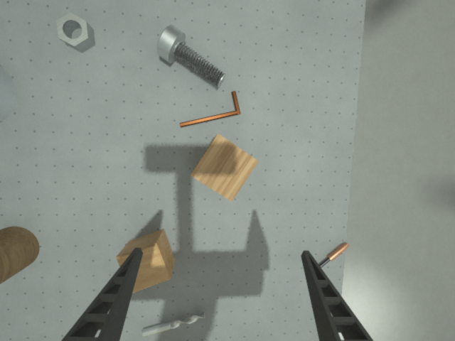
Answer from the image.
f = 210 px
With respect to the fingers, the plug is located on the right.
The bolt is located 18.2 cm from the end effector's fingertips.
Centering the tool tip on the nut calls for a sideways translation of 14.8 cm to the left.
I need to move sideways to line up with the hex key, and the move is 0.9 cm to the left.
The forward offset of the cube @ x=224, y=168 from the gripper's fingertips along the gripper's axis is 8.5 cm.
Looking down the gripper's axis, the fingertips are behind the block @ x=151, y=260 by 3.4 cm.
